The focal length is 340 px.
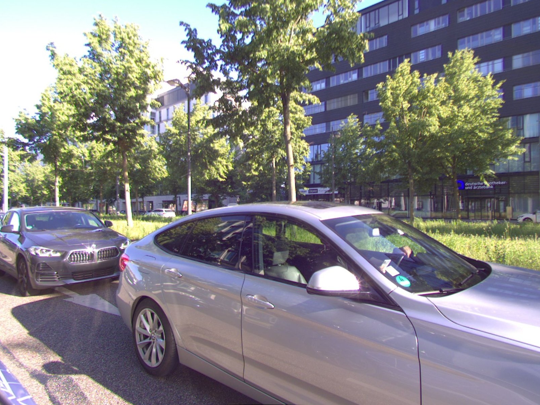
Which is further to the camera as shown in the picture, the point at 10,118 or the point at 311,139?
the point at 311,139

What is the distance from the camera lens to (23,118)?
21.6 m

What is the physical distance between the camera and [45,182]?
56131 millimetres

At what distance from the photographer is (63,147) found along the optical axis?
24900mm

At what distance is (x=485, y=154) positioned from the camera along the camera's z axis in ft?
80.5

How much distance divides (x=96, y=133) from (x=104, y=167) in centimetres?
3046

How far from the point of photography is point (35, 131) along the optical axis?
22.6 metres

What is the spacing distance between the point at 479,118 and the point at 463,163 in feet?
10.8

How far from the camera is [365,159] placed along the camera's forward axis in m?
34.0

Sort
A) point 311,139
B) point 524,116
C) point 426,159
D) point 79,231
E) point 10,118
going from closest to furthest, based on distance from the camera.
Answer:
1. point 79,231
2. point 10,118
3. point 426,159
4. point 524,116
5. point 311,139

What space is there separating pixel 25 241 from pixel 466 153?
28.6 meters

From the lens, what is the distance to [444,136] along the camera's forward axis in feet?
61.6

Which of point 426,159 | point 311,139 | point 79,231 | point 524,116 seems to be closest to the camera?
point 79,231

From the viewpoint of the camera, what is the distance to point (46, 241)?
549cm

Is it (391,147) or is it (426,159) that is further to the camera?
(426,159)

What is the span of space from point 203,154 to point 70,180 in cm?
3239

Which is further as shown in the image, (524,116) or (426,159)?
(524,116)

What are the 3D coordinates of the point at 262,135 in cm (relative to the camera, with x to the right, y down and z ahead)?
(-66, -527, 2705)

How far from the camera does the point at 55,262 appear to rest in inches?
217

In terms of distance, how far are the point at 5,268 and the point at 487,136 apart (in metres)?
32.1

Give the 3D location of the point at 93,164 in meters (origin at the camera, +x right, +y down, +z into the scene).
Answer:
(-21.88, -4.61, 41.45)

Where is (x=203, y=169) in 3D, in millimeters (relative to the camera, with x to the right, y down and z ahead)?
(-5969, -2877, 30053)

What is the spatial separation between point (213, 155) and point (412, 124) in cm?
1759
